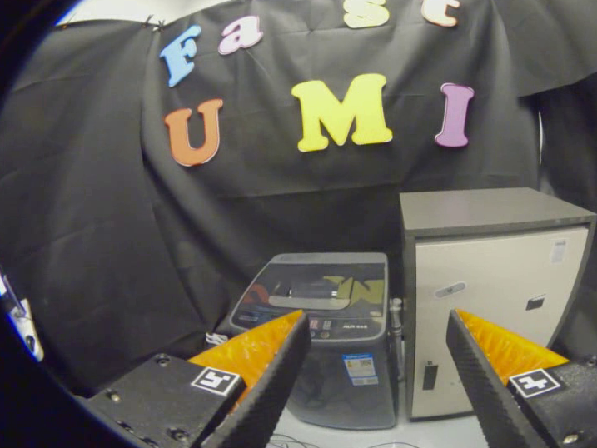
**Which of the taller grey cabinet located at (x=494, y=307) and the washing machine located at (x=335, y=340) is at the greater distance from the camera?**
the washing machine

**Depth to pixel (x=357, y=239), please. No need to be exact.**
~1068 millimetres

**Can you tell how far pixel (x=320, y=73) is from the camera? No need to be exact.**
~878 millimetres

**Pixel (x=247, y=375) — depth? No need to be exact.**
~90 millimetres

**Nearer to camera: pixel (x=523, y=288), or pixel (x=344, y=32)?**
pixel (x=523, y=288)

